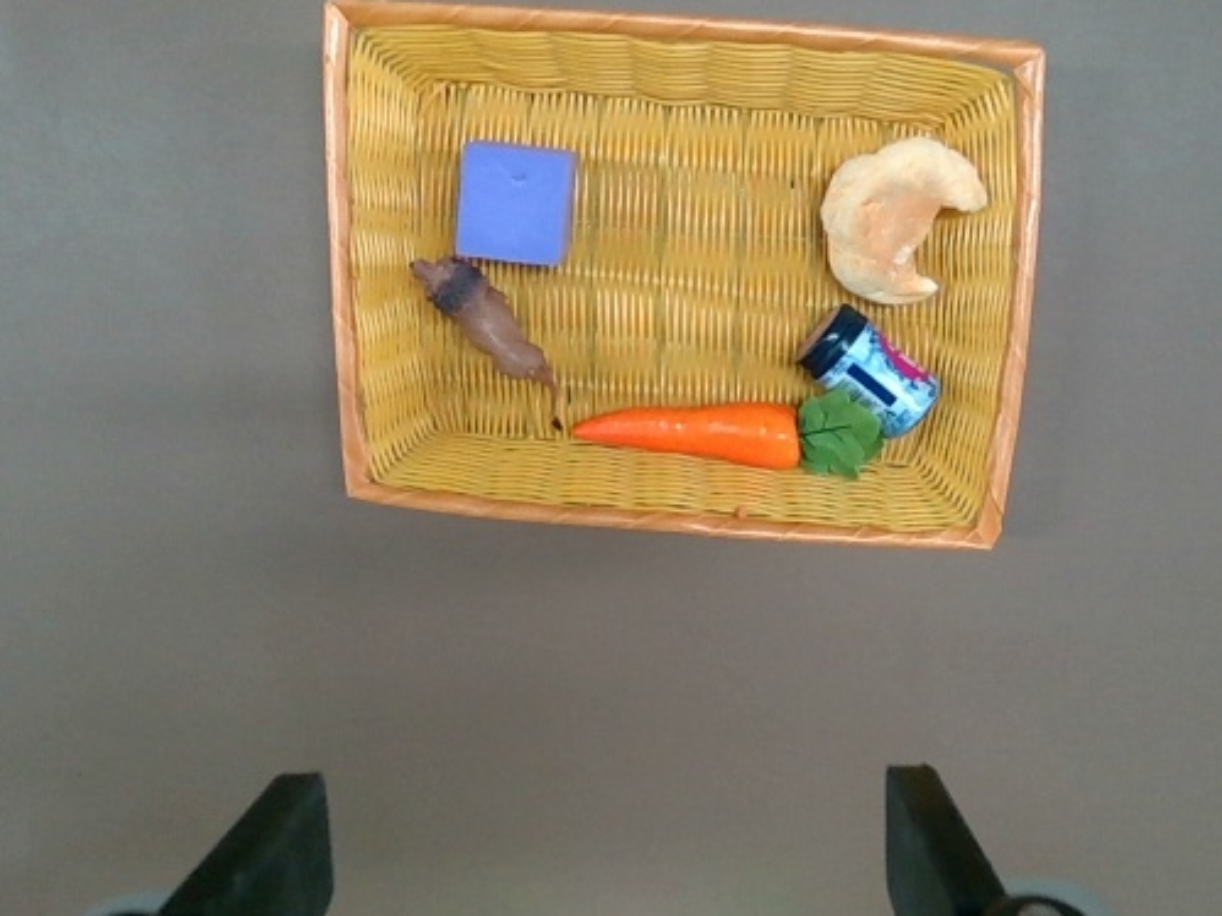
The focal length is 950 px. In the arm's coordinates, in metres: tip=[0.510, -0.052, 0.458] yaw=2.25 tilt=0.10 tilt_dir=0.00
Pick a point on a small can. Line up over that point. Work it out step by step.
Small can: pixel (846, 353)
Where the gripper would land: (694, 394)
Error right in the image ≈ 0.091 m
Error up in the image ≈ 0.030 m
Image right, in the arm's axes = (cos(yaw), sin(yaw)) = (cos(2.25), sin(2.25)) = (-0.628, 0.778)
Image up, in the arm's axes = (-sin(yaw), cos(yaw)) = (-0.778, -0.628)
Move = error right × image right + error up × image up = 0.091 × (-0.628, 0.778) + 0.030 × (-0.778, -0.628) = (-0.080, 0.052) m
Target = tip + move = (0.510, -0.052) + (-0.080, 0.052) = (0.430, 0.000) m
Distance to move = √((-0.080)² + 0.052²) = 0.095 m
Lined up to begin with (within 0.02 m)? 0.095 ≥ 0.02, so no
